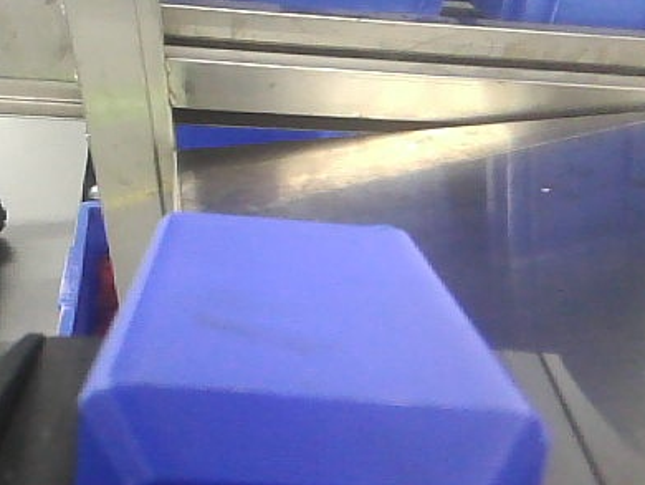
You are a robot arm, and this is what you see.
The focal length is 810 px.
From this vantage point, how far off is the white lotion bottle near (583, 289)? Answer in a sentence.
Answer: I can't spot any white lotion bottle.
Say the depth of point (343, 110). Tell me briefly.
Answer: About 25.5 inches from the camera.
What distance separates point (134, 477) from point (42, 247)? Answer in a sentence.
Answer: It comes to 72.4 inches.
